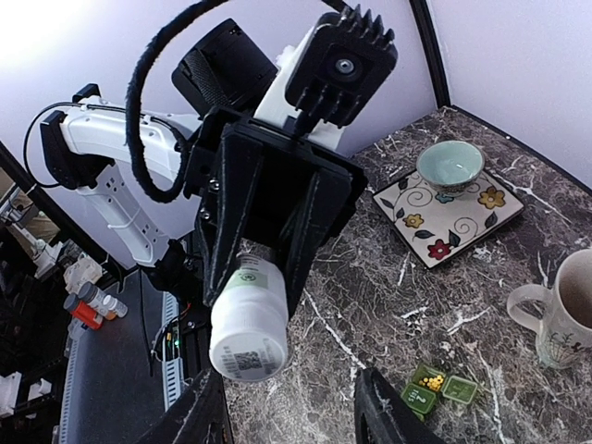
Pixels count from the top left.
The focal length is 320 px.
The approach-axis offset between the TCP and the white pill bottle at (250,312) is 0.015 meters.
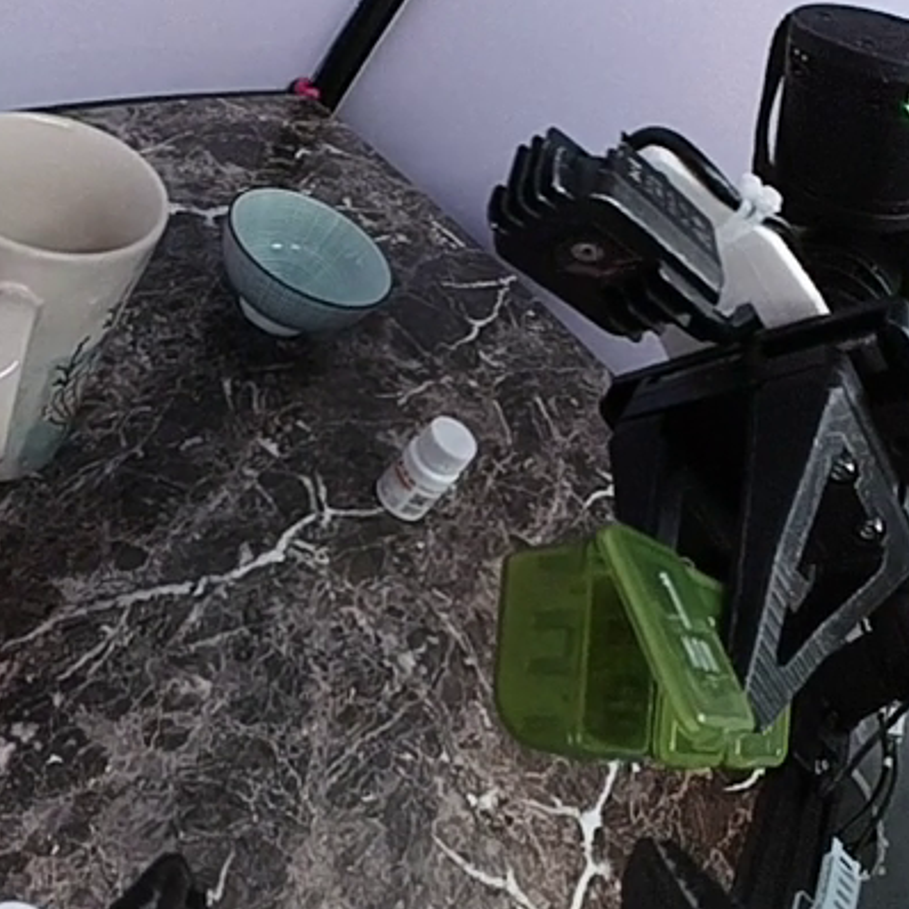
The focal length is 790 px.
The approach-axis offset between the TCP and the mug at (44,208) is 0.249 meters.
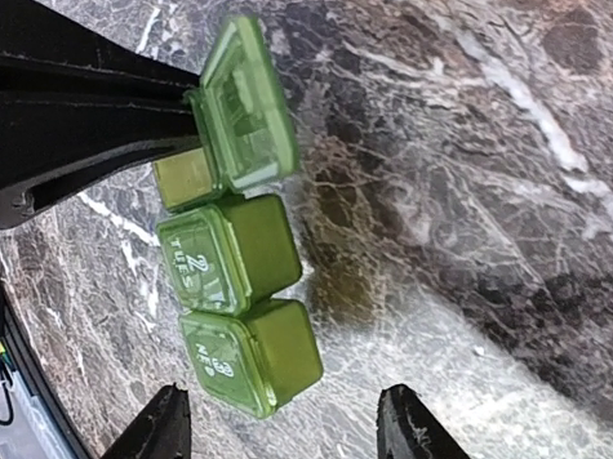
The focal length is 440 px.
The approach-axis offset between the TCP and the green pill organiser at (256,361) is 0.013 meters.
